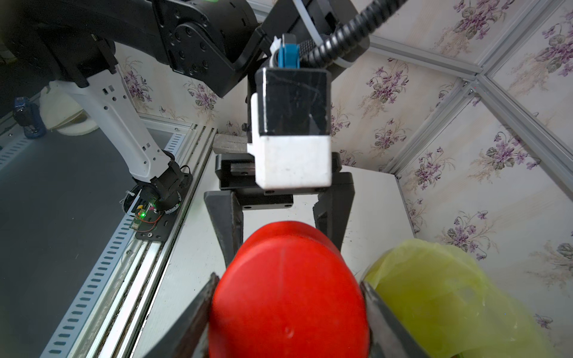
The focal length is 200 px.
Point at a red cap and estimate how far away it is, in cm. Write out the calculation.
Pixel: (287, 308)
Endpoints: (216, 289), (359, 289)
Size in pixels = 359 − 216 = 143 px
Actual size ≈ 5.4 cm
Depth = focal length × actual size / size in pixels = 200 × 5.4 / 143 = 7.6 cm
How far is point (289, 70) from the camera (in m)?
0.079
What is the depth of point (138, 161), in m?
0.377
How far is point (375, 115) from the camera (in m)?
0.675
